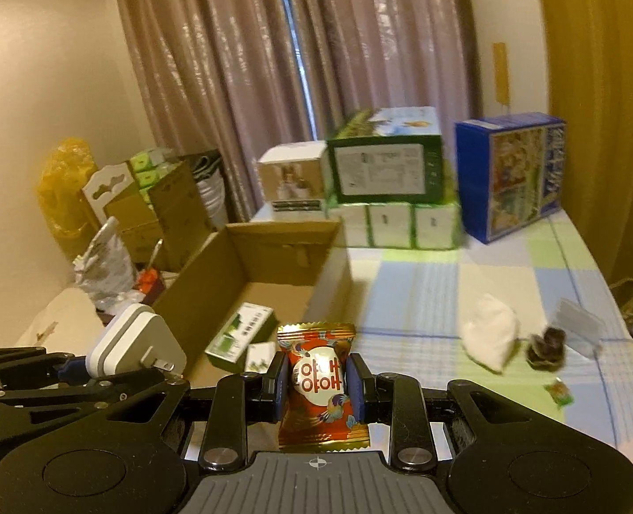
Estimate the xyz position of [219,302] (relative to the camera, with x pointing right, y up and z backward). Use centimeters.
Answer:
(-16.7, -7.7, -55.0)

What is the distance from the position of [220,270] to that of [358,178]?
0.968ft

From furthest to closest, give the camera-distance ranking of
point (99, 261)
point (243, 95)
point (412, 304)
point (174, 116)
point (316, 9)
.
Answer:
point (174, 116)
point (243, 95)
point (316, 9)
point (99, 261)
point (412, 304)

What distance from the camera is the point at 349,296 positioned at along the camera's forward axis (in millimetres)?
546

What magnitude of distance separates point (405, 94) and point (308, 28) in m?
0.55

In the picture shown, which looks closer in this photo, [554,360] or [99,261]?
[554,360]

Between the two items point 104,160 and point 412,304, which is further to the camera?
point 104,160

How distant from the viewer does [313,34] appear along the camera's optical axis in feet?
4.26

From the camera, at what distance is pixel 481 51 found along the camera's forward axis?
1081 mm

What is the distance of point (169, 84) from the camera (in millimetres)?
1641

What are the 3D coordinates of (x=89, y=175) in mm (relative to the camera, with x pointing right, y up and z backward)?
(-1083, 412, -1284)

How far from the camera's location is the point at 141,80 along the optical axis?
1.61 meters

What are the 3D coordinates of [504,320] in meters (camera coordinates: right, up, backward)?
(0.244, -0.079, -0.375)

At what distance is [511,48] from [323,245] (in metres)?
0.86

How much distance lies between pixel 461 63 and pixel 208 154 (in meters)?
1.38

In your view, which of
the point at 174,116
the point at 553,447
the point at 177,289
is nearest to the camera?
the point at 553,447

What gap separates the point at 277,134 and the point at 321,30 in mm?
617

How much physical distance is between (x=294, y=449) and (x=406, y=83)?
1.55 meters

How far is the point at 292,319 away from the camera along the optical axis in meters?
0.53

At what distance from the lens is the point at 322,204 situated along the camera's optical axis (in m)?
0.68

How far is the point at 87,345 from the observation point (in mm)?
990

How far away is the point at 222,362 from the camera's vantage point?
44.4cm

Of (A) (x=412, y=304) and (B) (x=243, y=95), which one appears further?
(B) (x=243, y=95)
